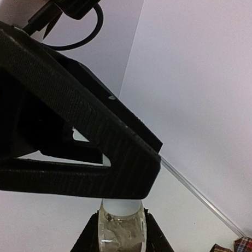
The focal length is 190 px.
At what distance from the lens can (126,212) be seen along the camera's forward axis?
7.4cm

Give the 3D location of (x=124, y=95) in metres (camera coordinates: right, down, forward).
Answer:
(-0.005, -0.148, 0.921)

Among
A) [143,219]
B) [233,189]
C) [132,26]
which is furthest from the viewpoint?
[132,26]

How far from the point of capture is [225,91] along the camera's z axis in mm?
546

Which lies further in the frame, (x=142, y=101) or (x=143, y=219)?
(x=142, y=101)

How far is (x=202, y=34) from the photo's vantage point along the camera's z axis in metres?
0.554

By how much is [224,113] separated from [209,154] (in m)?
0.163

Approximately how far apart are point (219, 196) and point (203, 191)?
0.248 ft

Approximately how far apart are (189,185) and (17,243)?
0.628 m

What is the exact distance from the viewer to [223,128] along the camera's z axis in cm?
57.6

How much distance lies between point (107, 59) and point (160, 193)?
1.897ft

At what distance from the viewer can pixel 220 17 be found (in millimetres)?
486

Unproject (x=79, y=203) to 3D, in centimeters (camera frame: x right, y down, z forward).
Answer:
(-14.1, 23.3, 52.4)

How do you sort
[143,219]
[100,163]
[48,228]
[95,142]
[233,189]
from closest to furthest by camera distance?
[95,142] → [143,219] → [100,163] → [48,228] → [233,189]

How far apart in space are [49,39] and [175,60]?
1.511 ft

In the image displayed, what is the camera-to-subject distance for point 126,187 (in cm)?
6.0

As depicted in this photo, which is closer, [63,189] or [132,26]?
[63,189]

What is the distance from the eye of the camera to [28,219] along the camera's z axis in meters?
0.431

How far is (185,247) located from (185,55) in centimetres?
64.4

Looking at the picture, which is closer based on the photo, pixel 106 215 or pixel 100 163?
pixel 106 215

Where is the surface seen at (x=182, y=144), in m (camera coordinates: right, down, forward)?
(0.223, 0.071, 0.722)

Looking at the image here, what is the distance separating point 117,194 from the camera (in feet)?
0.200

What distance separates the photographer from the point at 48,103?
55 millimetres
